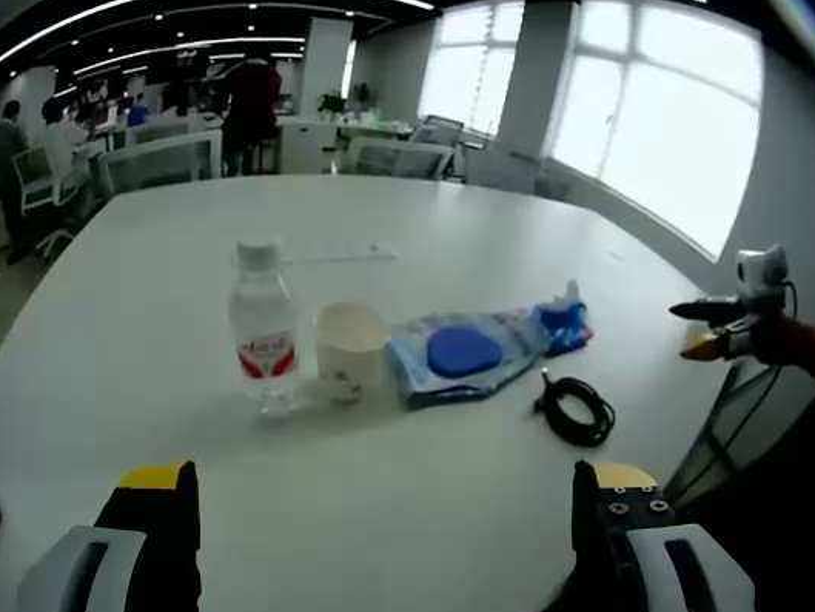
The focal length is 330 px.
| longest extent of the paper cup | 3.9 inches |
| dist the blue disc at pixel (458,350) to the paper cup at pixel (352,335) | 5.6 inches |
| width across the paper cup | 2.4 inches |
